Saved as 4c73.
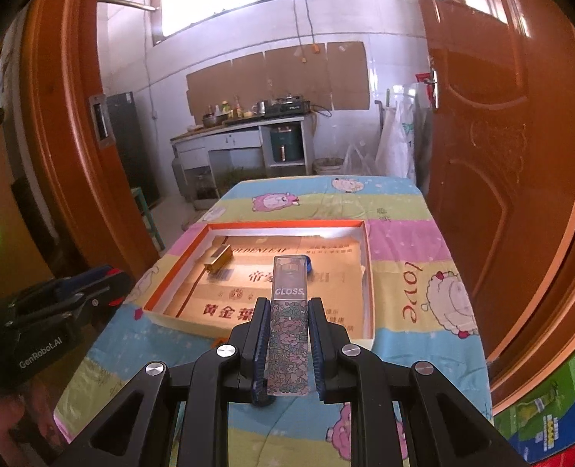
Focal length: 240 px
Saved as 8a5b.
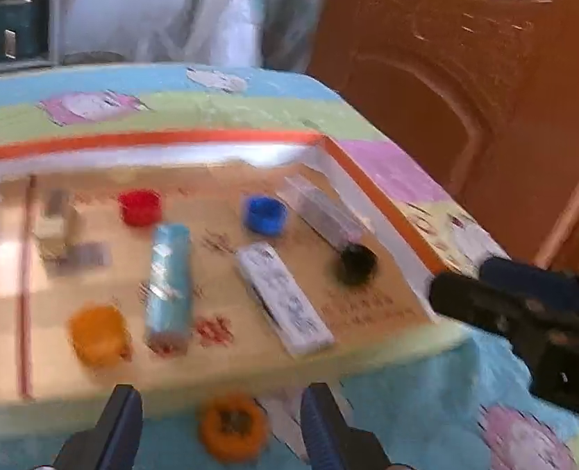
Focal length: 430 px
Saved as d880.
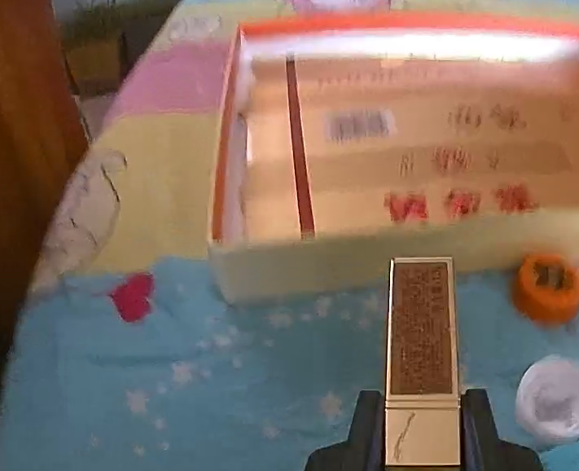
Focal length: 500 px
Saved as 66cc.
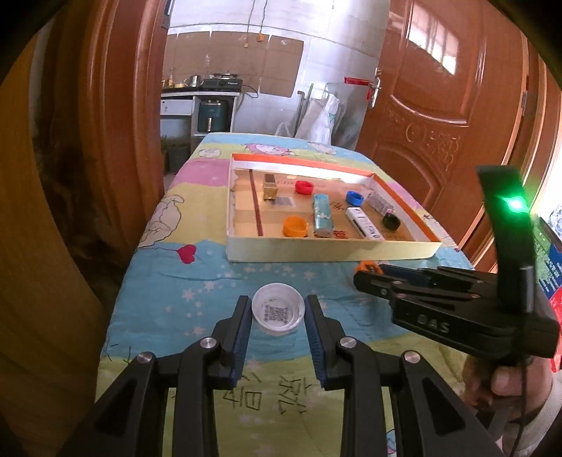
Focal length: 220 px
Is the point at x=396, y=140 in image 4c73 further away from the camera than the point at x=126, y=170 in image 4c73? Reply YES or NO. NO
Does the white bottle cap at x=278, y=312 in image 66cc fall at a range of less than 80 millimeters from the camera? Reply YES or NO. NO
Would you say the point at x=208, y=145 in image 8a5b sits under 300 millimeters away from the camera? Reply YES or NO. NO
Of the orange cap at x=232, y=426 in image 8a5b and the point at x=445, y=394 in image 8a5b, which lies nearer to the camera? Looks like the orange cap at x=232, y=426 in image 8a5b.
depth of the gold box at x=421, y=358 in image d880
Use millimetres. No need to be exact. I'd say 118 millimeters.
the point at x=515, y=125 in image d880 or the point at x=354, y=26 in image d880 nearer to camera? The point at x=515, y=125 in image d880 is nearer.
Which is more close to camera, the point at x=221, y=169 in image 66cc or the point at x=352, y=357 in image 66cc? That's the point at x=352, y=357 in image 66cc.
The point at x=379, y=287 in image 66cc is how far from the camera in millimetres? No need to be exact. About 157 millimeters from the camera.
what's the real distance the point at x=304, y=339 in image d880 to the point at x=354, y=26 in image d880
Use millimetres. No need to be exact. ~254 millimeters
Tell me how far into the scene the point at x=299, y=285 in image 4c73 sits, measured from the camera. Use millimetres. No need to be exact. Roughly 131 millimeters.
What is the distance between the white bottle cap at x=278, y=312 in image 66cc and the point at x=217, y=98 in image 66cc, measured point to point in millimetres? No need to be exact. It's about 1830 millimeters.
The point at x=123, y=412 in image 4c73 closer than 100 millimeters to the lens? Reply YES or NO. YES
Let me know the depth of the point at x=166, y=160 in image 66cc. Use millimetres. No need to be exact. The point at x=166, y=160 in image 66cc sits about 1594 millimeters away.
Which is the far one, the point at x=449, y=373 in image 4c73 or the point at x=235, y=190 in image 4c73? I think the point at x=235, y=190 in image 4c73.
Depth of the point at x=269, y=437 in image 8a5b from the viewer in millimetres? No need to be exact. It's 184 millimeters away.
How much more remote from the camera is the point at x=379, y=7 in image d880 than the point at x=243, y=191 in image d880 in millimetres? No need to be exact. Roughly 209 millimeters farther from the camera.
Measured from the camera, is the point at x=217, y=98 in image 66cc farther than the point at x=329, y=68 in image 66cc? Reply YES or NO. NO
